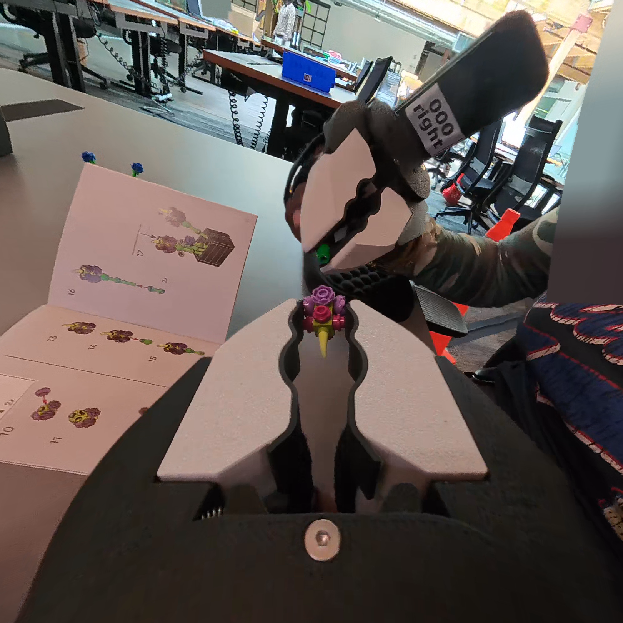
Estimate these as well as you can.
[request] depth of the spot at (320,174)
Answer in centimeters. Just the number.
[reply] 16.2
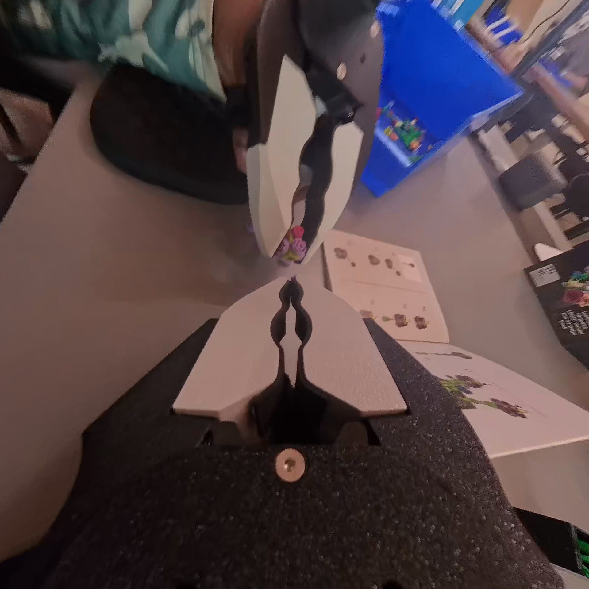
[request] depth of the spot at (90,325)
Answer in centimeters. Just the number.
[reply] 12.5
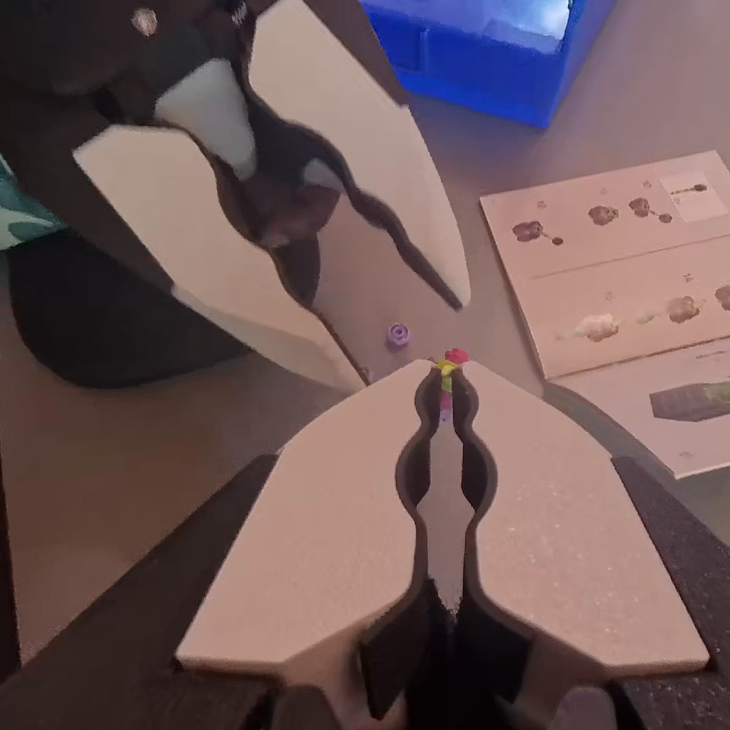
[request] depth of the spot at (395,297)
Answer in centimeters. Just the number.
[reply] 24.5
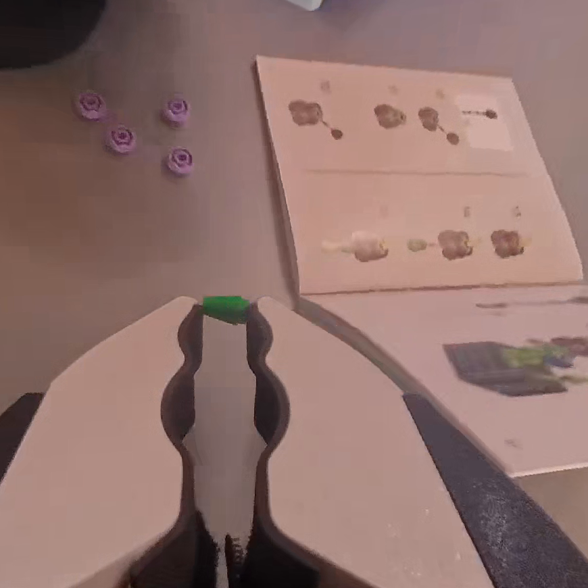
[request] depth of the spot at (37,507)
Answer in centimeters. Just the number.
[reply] 6.8
